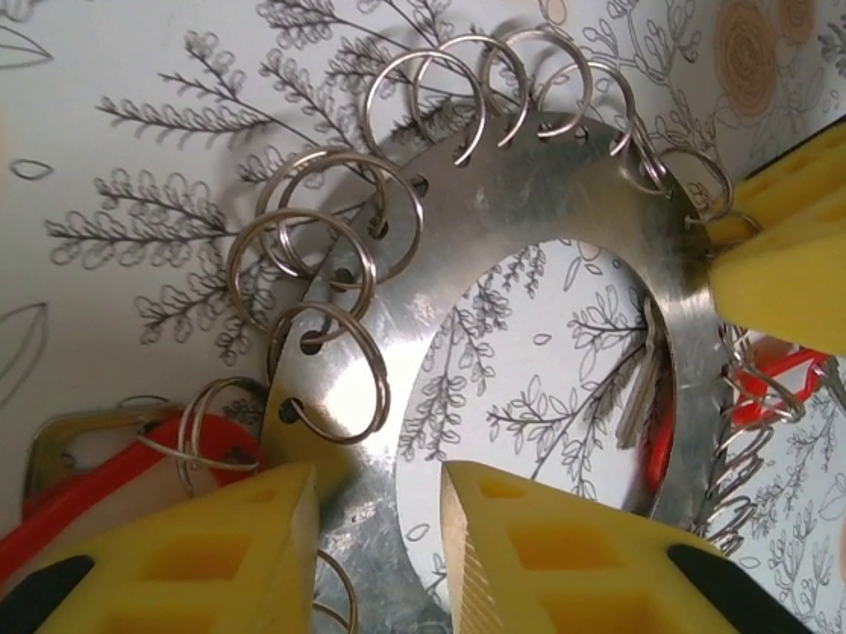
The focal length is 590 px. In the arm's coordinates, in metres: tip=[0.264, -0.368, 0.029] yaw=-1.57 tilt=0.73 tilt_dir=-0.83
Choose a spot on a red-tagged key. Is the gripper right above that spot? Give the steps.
Red-tagged key: pixel (105, 490)
Spot straight below the gripper: (338, 466)
Error right in the image ≈ -0.038 m
Error up in the image ≈ 0.003 m
Image right, in the arm's axes = (cos(yaw), sin(yaw)) = (cos(-1.57), sin(-1.57)) = (0.001, -1.000)
Image up, in the arm's axes = (-sin(yaw), cos(yaw)) = (1.000, 0.001)
Move = error right × image right + error up × image up = -0.038 × (0.001, -1.000) + 0.003 × (1.000, 0.001) = (0.003, 0.038) m
New position = tip + move = (0.264, -0.368) + (0.003, 0.038) = (0.267, -0.330) m
Distance to move = √(0.003² + 0.038²) = 0.038 m
Lined up (within 0.02 m)? 0.038 ≥ 0.02, so no
